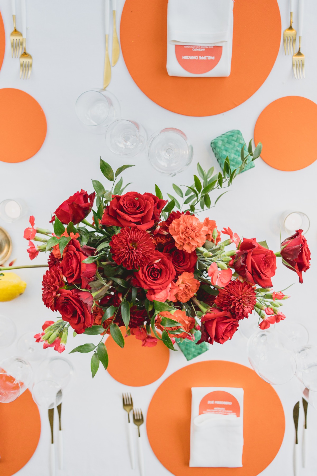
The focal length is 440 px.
What does the folded white napkin at (215, 433) measure lengthwise? (Unit: centimetres) Digits only. 20.3
What's the span of the gold fork at (127, 409) along its longest direction? (Unit: centimetres) Digits only. 19.4
How wide is the folded white napkin at (215, 433), so I know how far to open the claw? (Unit: centimetres) Digits only. 13.0
The orange round placemat at (136, 361): how wide? (Unit: centimetres) Digits only. 15.0
Compute the depth of the orange round placemat at (136, 361) in camera coordinates. (Unit: centimetres) Digits only. 112.3
